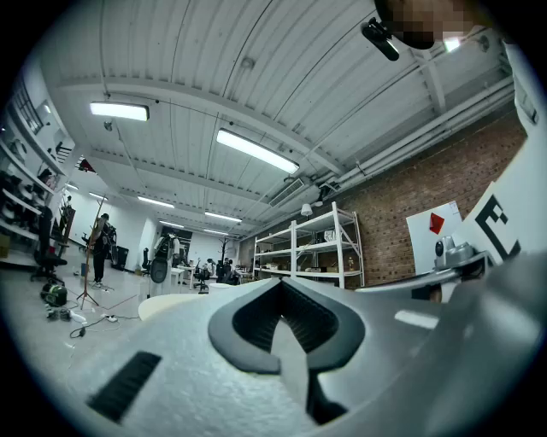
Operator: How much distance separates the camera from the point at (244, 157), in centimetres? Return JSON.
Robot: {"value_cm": 225.5}
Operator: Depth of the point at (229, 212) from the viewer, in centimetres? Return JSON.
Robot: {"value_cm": 472.6}
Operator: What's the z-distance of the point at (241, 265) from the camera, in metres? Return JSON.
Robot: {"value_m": 5.738}
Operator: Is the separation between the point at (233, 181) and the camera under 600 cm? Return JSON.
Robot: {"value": true}
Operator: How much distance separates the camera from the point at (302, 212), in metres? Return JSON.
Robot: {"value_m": 2.420}
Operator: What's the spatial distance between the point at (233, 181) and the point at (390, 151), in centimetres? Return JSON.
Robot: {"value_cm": 308.0}
